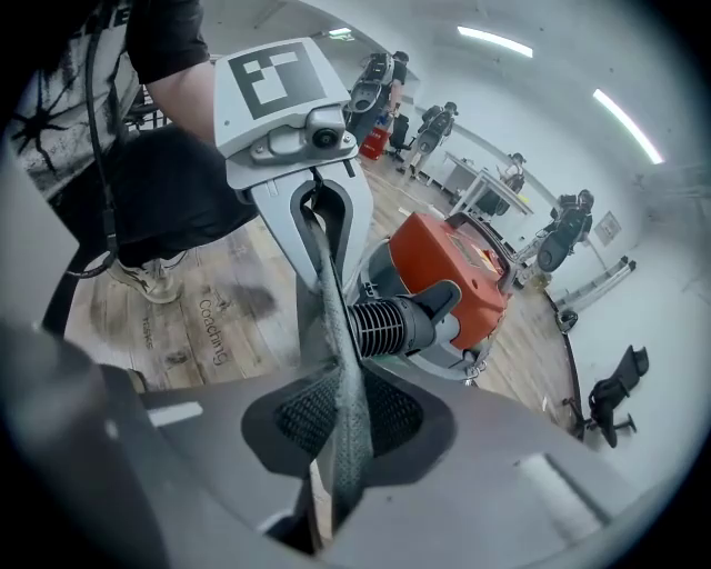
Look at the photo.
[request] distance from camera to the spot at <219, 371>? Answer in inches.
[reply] Along the camera's viewing axis, the spot at <219, 371> is 12.9 inches out.
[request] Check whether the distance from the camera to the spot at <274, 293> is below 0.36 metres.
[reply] no
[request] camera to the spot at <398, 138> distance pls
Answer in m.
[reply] From where the picture was taken, the spot at <398, 138> is about 3.372 metres away.
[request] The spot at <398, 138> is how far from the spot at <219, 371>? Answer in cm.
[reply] The actual distance between the spot at <219, 371> and the spot at <398, 138> is close to 493.2 centimetres.
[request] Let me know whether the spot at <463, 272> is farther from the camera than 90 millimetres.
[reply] yes
